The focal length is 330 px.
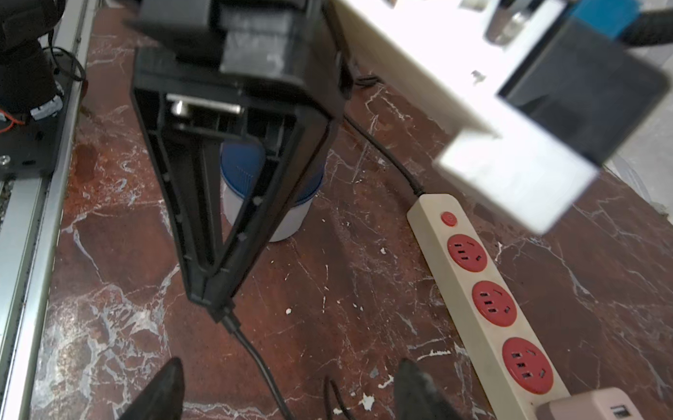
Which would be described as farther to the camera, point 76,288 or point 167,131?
point 76,288

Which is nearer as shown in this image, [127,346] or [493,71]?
[493,71]

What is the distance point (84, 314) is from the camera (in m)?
0.224

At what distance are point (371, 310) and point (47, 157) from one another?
332 millimetres

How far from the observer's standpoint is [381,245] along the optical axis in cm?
34.3

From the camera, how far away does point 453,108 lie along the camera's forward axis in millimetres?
94

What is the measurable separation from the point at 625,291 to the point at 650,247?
97 millimetres

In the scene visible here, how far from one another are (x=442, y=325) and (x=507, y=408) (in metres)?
0.066

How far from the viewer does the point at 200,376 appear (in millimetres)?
229

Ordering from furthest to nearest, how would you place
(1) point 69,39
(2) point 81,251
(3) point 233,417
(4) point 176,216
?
1. (1) point 69,39
2. (2) point 81,251
3. (3) point 233,417
4. (4) point 176,216

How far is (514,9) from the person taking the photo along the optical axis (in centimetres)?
10.2

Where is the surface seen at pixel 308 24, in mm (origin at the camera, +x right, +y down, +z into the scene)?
(-7, -41, 74)

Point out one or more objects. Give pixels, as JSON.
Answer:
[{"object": "grinder", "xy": [298, 204]}, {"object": "thin cable", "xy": [274, 388]}]

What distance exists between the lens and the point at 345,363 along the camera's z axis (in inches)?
10.49

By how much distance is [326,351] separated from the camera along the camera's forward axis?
0.267 meters

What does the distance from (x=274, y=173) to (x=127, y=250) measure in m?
0.229

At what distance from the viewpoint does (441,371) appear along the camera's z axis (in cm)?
28.7

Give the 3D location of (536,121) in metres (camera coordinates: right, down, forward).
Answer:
(0.050, -0.022, 0.091)
